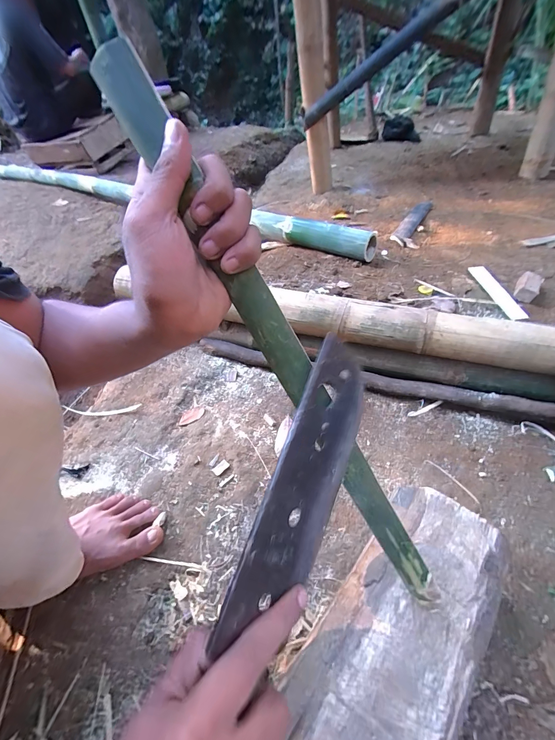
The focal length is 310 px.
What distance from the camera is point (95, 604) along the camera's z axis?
41.9 cm

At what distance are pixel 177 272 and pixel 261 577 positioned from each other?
19.4 cm

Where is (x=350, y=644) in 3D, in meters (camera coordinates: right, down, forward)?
(0.069, 0.258, 0.291)

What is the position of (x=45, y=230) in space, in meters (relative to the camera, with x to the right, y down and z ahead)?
(-1.036, -0.623, 1.383)

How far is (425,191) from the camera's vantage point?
3.431 ft

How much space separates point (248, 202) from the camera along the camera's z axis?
0.677 ft

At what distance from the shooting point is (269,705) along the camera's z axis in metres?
0.179

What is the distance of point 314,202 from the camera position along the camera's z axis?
1.168 metres

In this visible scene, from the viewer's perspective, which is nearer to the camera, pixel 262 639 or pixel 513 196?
pixel 262 639

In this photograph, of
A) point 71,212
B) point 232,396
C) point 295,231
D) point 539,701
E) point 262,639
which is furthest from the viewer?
point 71,212

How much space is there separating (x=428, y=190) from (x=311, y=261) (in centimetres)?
61.4

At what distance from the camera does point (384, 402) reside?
618mm

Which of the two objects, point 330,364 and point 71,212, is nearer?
point 330,364

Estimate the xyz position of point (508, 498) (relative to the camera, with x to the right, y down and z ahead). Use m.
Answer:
(0.352, 0.195, 0.472)

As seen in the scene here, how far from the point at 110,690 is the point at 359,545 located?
0.344m

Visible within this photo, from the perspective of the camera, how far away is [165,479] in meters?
0.533

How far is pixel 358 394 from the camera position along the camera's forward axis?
0.807ft

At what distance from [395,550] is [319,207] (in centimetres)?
116.0

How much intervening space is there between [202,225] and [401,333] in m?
0.446

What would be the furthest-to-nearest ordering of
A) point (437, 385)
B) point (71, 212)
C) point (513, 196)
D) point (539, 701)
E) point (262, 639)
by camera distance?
point (71, 212) → point (513, 196) → point (437, 385) → point (539, 701) → point (262, 639)

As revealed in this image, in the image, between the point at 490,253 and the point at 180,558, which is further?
the point at 490,253

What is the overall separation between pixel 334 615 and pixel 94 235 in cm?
152.4

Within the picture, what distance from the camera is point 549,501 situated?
0.462 metres
